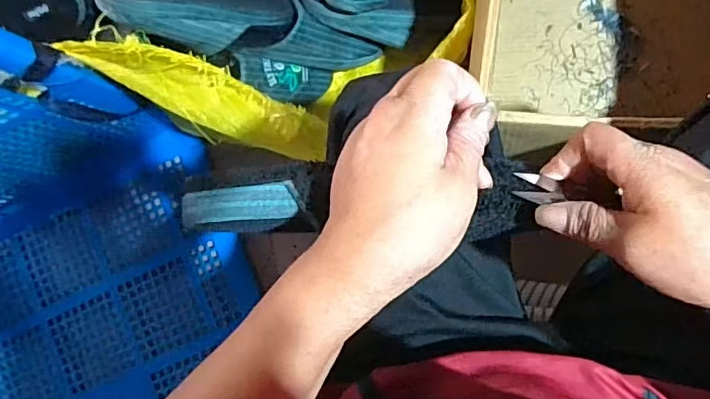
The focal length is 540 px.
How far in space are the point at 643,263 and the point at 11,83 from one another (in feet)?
2.292

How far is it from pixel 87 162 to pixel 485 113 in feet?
2.694

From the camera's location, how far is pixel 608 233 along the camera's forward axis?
27.4cm

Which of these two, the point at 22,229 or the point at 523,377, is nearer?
the point at 523,377

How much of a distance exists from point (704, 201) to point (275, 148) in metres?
0.485

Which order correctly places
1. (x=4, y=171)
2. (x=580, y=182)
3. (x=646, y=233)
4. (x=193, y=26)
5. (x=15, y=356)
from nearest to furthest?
(x=646, y=233) < (x=580, y=182) < (x=193, y=26) < (x=4, y=171) < (x=15, y=356)

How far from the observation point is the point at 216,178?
96.9 cm

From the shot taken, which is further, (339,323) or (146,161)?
(146,161)

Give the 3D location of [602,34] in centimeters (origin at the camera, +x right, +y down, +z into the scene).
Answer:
(38.1, -25.4, 78.6)

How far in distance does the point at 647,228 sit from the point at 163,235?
2.640 ft

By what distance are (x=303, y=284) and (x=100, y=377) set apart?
2.711 feet

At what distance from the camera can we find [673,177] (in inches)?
9.93

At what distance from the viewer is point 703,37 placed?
2.464 ft

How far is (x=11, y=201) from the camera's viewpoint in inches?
37.23

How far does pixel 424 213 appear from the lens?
0.811 feet

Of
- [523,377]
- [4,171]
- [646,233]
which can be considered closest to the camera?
[646,233]

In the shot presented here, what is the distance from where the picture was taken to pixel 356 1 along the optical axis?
0.725 meters

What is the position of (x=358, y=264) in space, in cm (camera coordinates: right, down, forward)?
(0.3, 3.0, 25.2)

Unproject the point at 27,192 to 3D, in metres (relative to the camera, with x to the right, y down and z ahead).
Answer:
(-0.536, -0.012, 0.942)

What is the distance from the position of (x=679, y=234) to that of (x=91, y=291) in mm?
932

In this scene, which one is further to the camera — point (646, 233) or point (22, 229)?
point (22, 229)

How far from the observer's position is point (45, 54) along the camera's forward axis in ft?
2.148

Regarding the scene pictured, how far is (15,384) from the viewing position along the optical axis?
0.964 m
